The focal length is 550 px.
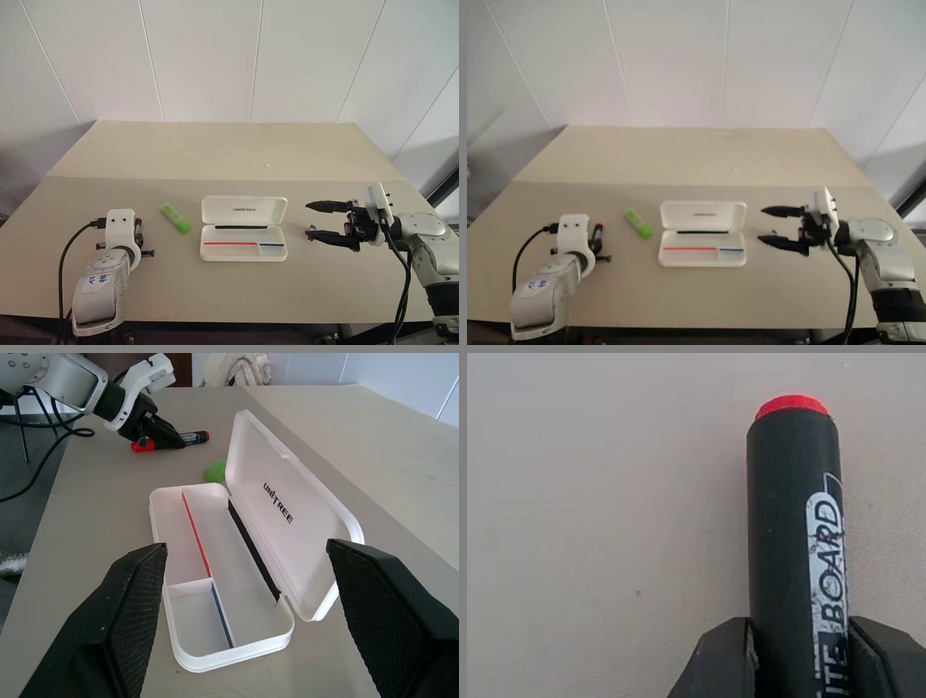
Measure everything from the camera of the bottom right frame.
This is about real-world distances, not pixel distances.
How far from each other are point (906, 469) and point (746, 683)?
3.08 inches

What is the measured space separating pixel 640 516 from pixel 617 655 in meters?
0.034

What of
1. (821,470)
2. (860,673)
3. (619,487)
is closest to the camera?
(860,673)

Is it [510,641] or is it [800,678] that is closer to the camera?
[800,678]

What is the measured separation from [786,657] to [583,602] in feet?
0.179

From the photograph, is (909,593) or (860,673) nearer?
(860,673)

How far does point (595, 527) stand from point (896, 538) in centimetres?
6.9

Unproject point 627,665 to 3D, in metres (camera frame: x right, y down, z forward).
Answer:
(-0.014, 0.029, 0.113)

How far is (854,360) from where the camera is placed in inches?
5.73

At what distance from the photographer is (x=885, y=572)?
0.114 metres

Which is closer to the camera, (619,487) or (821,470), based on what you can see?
(821,470)

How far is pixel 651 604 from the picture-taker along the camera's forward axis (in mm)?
119

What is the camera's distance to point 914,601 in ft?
0.359

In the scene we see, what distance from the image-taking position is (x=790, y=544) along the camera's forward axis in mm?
95

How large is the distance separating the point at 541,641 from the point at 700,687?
0.200 feet

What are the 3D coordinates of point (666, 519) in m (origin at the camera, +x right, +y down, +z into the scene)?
(-0.007, -0.001, 0.129)

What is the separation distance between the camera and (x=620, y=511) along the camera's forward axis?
133 mm

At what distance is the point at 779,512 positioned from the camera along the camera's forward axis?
9.9 cm

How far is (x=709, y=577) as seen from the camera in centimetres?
12.0

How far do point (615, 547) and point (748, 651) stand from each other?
0.178 ft

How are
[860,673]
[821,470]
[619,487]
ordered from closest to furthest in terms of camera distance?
[860,673], [821,470], [619,487]

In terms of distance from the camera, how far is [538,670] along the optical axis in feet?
0.385

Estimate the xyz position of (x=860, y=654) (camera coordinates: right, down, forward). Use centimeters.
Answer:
(2.5, 2.0, 8.0)
